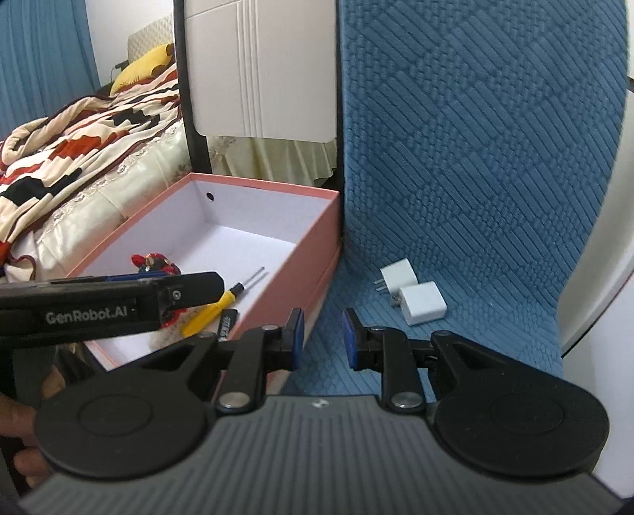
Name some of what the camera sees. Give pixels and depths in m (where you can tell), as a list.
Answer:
- box [313,242]: 0.358 m
- patterned blanket [79,139]

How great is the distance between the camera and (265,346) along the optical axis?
89mm

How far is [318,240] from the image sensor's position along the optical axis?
0.371m

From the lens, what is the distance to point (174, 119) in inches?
25.34

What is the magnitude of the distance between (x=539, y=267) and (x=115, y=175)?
0.734 metres

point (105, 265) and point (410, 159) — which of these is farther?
point (105, 265)

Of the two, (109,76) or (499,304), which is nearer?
(499,304)

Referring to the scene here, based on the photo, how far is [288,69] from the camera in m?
0.357

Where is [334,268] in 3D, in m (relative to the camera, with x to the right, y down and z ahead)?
(0.014, 0.036, 0.437)

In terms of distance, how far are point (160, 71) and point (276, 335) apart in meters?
1.873

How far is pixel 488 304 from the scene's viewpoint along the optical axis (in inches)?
14.91

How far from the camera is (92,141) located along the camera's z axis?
1.766 feet

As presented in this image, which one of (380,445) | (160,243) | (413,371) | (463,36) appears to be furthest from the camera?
(160,243)

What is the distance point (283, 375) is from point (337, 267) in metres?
0.184

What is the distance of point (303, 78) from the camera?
0.357 m

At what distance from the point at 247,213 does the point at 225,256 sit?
85 mm

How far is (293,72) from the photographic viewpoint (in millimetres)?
357

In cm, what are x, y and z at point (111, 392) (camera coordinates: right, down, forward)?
(-4.9, 3.4, 4.8)
